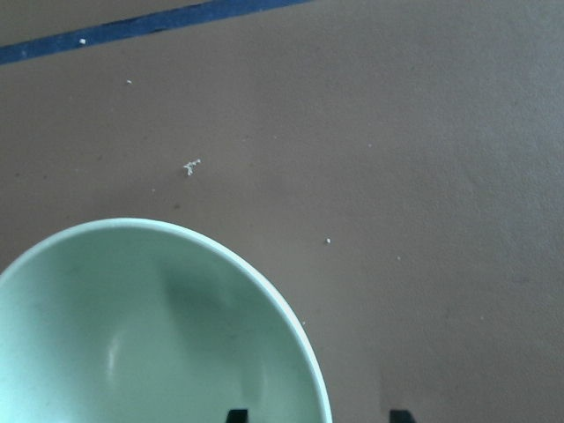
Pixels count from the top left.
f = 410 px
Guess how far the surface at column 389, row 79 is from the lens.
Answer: It's roughly 181 millimetres from the lens.
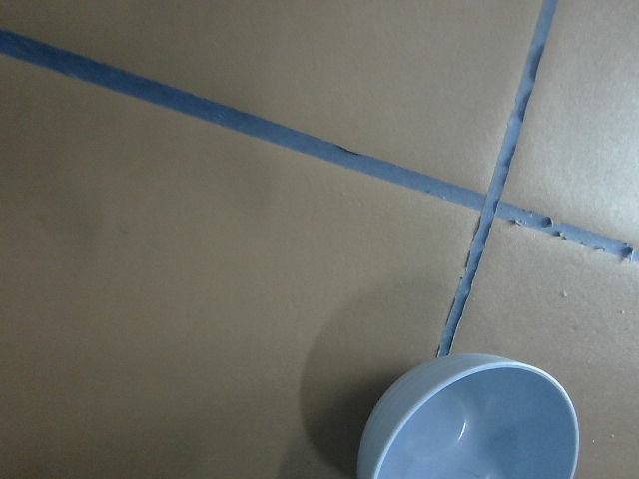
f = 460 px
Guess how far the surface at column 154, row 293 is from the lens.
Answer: It's roughly 234 millimetres from the lens.
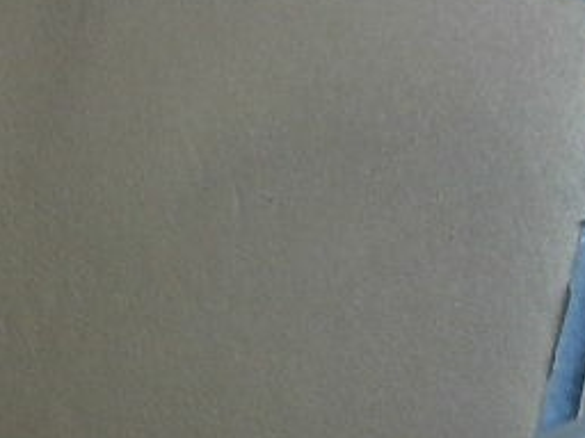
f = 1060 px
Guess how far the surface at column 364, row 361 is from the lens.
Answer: It's roughly 198 millimetres from the lens.
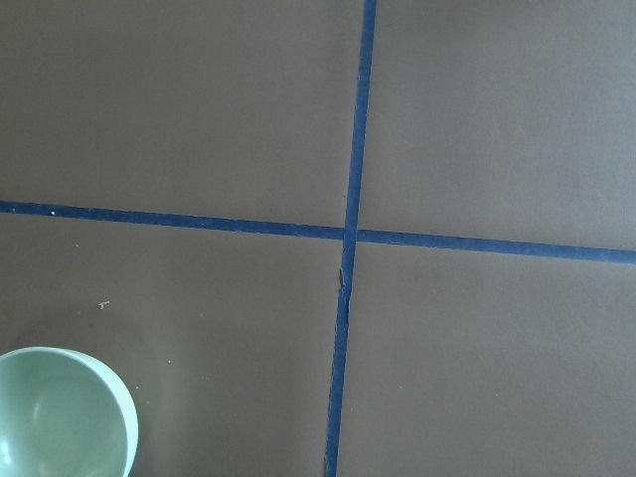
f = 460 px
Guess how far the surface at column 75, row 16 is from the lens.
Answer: It's roughly 400 millimetres from the lens.
